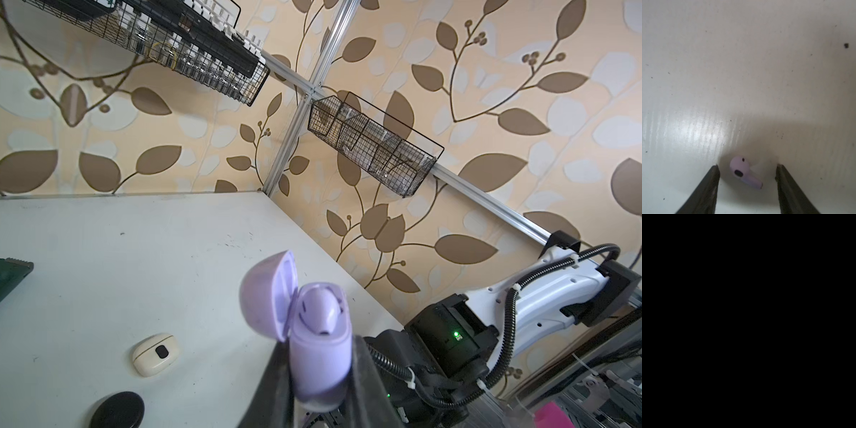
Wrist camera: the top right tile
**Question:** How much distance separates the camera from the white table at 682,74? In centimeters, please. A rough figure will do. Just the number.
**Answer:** 9

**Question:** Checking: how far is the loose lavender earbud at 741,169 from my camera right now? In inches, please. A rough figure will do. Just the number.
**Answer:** 4

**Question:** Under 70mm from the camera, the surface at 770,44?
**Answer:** Nope

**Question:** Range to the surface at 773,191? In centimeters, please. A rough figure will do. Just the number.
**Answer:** 10

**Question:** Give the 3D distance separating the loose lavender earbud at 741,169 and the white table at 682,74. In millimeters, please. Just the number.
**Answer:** 83

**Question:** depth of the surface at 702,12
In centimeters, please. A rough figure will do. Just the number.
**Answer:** 8

